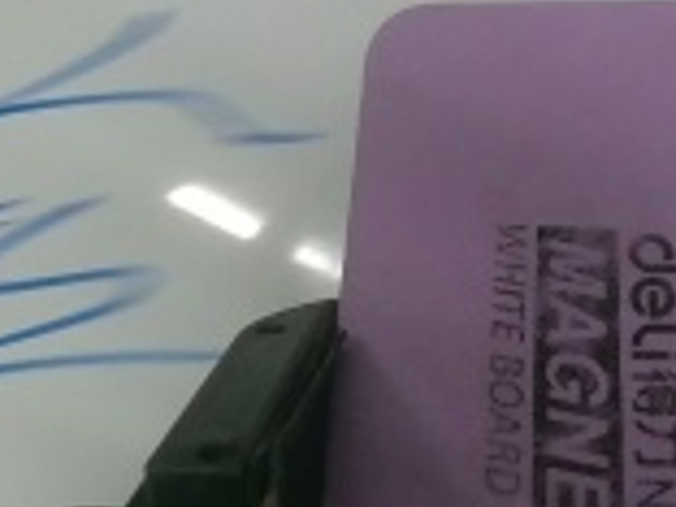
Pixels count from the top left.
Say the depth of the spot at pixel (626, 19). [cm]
9.6 cm

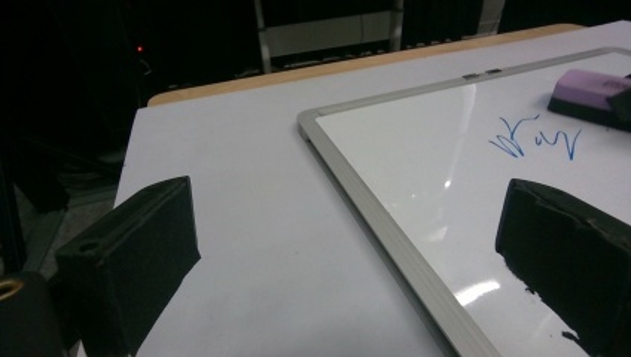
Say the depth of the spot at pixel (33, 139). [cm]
110.7 cm

